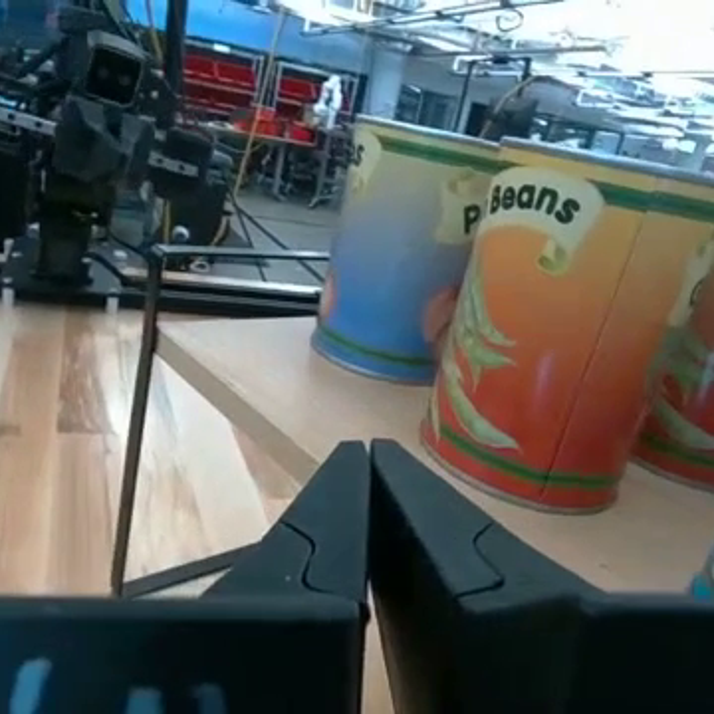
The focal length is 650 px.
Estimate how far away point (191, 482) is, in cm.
42.7
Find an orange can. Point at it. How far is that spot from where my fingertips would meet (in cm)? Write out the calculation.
Where the fingertips would meet: at (367, 475), depth ≈ 10.9 cm
Orange can: at (595, 244), depth ≈ 16.1 cm
Forward = object depth − fingertip depth = 16.1 − 10.9 = 5.2 cm
Right of the fingertips ≈ 6.2 cm
Down from the fingertips ≈ -4.8 cm
Straight-line distance = √(forward² + right² + down²) = √(5.2² + 6.2² + (-4.8)²) = 9.4 cm
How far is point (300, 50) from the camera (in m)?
4.410
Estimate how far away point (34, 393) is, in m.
0.502
